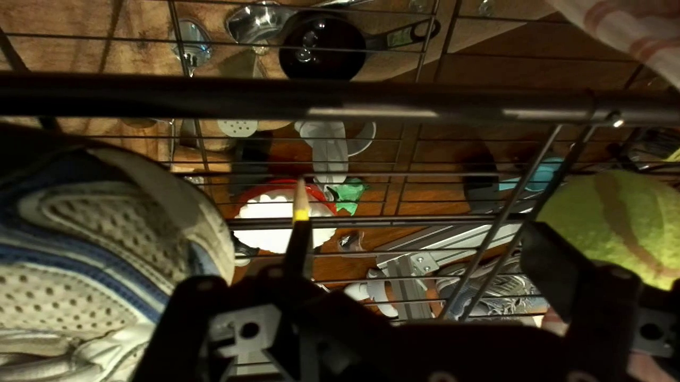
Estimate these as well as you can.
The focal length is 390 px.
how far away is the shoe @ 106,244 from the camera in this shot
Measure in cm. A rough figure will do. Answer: About 11 cm from the camera.
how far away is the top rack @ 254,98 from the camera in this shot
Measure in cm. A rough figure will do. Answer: About 13 cm from the camera.
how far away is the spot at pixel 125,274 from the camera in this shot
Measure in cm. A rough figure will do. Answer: About 12 cm from the camera.
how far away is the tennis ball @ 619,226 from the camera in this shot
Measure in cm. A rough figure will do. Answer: About 15 cm from the camera.
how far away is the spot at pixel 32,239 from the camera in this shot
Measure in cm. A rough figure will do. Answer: About 10 cm from the camera.
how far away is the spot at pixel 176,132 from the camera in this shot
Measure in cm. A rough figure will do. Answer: About 50 cm from the camera.
